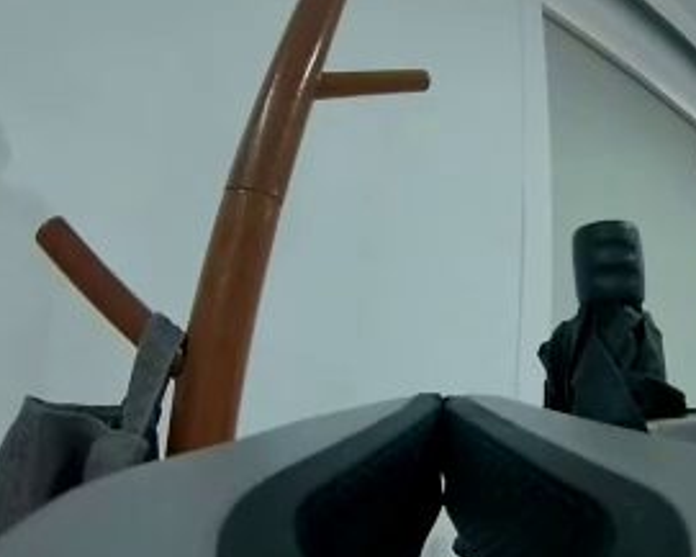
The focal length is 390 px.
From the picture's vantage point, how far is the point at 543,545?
0.07m

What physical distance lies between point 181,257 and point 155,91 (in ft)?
1.00

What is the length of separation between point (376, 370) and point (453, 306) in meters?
0.20

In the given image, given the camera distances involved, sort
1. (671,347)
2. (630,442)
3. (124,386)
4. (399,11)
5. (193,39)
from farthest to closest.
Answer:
(671,347) > (399,11) > (193,39) > (124,386) > (630,442)

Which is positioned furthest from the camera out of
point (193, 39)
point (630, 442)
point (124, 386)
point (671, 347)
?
point (671, 347)

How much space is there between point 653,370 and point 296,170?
0.65 m

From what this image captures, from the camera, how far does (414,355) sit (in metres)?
0.72

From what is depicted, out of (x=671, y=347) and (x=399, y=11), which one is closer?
(x=399, y=11)

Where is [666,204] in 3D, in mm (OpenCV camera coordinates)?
(1373, -285, 1302)

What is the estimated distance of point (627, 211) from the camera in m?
1.18

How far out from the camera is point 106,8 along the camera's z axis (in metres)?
0.61

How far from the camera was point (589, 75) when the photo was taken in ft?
4.12

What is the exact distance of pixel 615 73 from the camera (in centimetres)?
134.0

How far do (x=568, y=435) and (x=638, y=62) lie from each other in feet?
6.92

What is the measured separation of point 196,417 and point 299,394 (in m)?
0.49

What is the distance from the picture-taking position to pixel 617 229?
0.18 metres

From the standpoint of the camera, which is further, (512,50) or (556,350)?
(512,50)

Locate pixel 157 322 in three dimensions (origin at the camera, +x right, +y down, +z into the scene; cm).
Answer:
(-9.0, 2.2, 18.4)

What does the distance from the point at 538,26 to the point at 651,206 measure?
88.6 centimetres

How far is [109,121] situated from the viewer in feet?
1.99

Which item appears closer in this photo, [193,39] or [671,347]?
[193,39]

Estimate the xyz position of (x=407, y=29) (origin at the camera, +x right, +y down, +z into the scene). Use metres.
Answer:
(0.122, -0.604, 0.814)

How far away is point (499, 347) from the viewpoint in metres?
0.77
